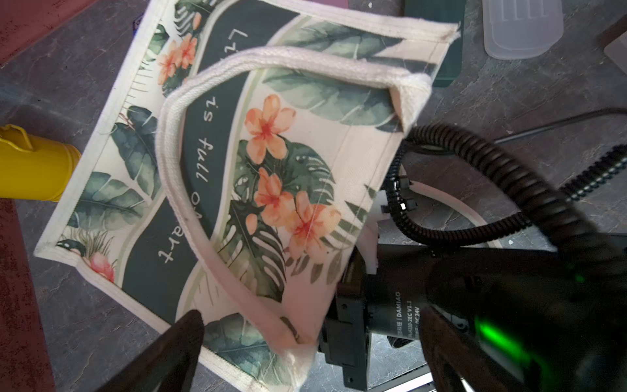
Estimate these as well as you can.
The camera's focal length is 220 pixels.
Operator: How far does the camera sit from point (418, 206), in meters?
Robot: 0.279 meters.
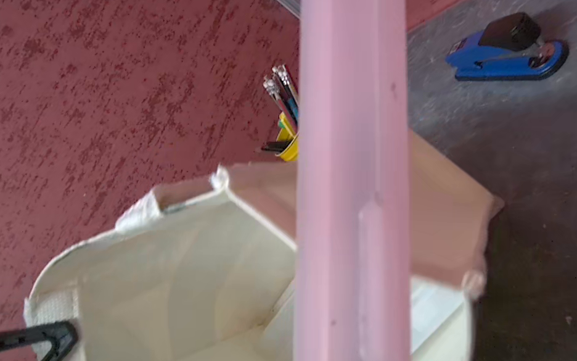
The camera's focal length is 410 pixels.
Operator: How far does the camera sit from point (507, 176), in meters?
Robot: 0.383 meters.
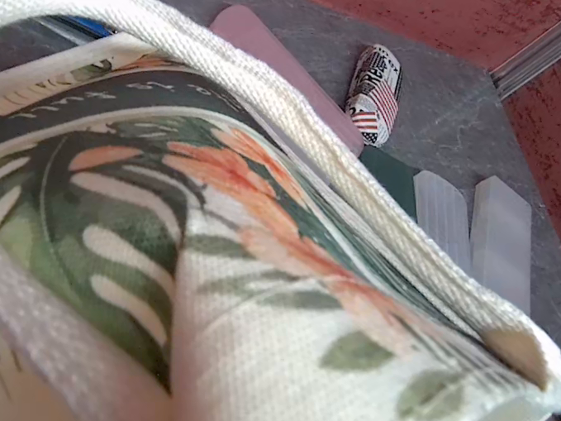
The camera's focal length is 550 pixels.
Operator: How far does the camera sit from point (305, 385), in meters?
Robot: 0.089 meters.
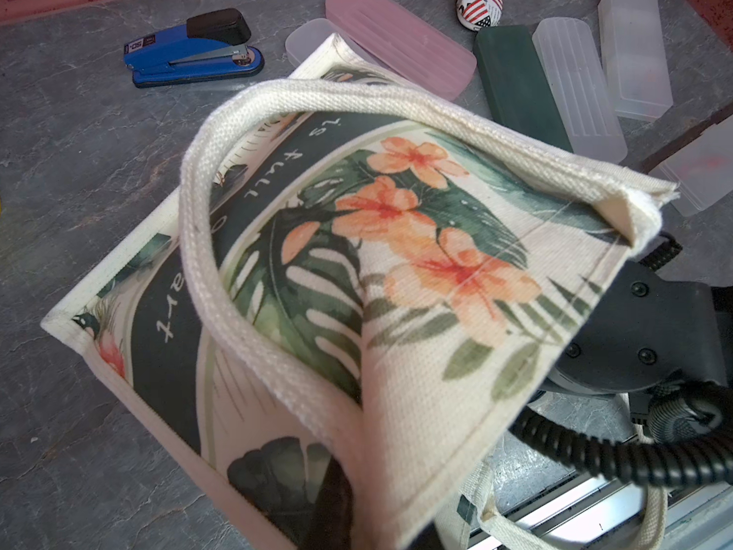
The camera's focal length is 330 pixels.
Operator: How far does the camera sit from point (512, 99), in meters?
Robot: 0.400 meters.
